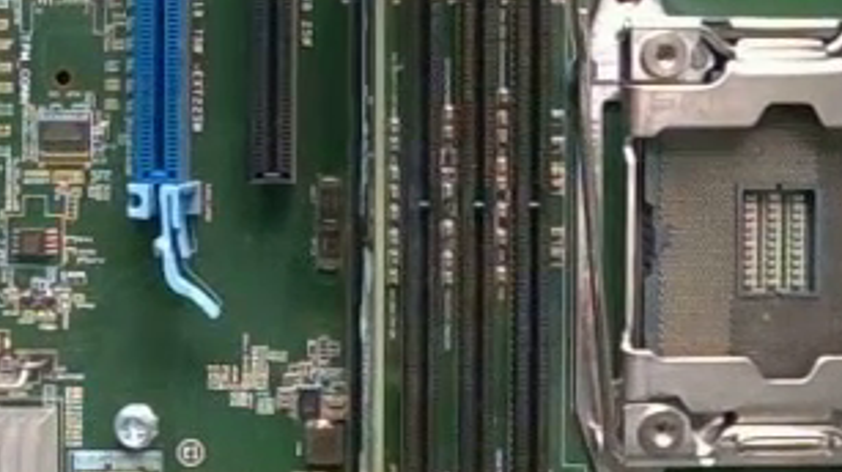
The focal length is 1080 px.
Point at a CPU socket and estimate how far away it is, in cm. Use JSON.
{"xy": [785, 237], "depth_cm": 20.5}
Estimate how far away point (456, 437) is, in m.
0.203
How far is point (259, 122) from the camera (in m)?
0.201
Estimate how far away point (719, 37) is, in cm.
20.2
